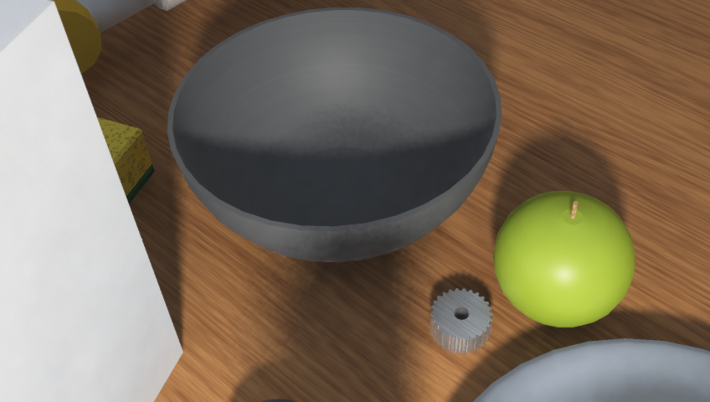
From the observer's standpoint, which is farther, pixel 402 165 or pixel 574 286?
pixel 402 165

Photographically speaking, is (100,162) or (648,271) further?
(648,271)

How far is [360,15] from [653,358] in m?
0.267

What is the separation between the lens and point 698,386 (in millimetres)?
395

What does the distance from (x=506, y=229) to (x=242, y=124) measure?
0.188 metres

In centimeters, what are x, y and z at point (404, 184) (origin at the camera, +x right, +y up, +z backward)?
(3.1, 1.0, -50.9)

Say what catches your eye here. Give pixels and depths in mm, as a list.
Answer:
- bowl (335,131): 540 mm
- gear (460,321): 428 mm

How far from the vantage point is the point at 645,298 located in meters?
0.450

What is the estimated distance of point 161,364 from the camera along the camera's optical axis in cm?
41.8

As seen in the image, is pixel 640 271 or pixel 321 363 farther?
pixel 640 271

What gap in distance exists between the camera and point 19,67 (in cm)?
26.9

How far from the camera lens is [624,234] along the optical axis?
40.9cm

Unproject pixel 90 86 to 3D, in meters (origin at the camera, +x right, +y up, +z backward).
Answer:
(-0.191, 0.082, -0.594)

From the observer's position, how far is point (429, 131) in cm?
51.8

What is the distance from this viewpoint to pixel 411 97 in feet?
1.731

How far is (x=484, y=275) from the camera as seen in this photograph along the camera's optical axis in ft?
1.525

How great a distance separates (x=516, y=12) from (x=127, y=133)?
1.018ft

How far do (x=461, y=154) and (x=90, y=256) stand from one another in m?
0.237
